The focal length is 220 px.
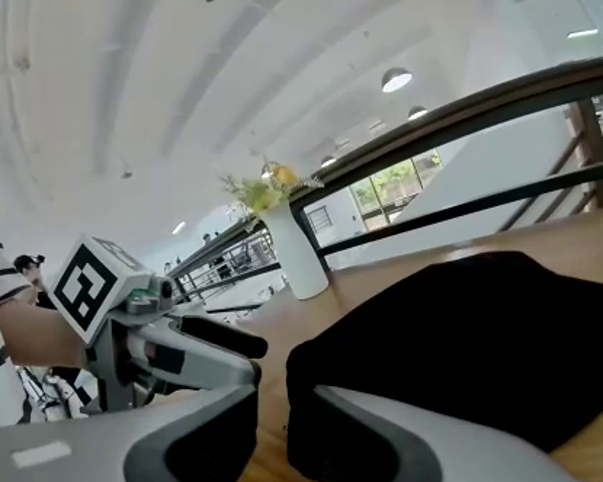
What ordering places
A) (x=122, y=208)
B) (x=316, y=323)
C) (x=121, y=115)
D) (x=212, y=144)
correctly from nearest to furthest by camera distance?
(x=316, y=323) < (x=121, y=115) < (x=122, y=208) < (x=212, y=144)

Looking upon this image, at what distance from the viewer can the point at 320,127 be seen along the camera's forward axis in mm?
5185

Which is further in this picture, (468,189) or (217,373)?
(468,189)

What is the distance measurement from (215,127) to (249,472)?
489.3cm

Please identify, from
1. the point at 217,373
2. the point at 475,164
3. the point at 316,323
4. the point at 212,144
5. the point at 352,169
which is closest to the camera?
the point at 217,373

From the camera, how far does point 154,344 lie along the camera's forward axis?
0.12 m

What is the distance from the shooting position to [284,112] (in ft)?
14.57

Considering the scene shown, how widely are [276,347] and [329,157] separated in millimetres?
6412

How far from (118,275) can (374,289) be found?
1.348 ft

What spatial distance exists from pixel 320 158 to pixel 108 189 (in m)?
5.11

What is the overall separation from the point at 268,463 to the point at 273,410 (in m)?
0.07

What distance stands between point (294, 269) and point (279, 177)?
0.713 ft

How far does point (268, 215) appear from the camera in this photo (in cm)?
52.3

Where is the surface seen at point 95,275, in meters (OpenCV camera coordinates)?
(-0.155, 0.020, 0.125)

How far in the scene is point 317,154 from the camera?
20.111 feet

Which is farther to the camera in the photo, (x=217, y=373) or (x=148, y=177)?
(x=148, y=177)

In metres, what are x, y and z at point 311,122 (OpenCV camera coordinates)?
(0.260, -2.765, 4.977)

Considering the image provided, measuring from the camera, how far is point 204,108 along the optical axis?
3.50m

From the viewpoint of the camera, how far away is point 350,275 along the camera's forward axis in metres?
0.56

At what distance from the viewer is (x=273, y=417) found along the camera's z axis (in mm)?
204

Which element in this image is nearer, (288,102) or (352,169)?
(352,169)

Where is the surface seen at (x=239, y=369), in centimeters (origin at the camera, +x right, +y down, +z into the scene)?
(-4.0, 8.2, 12.2)

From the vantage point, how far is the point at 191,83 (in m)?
2.89
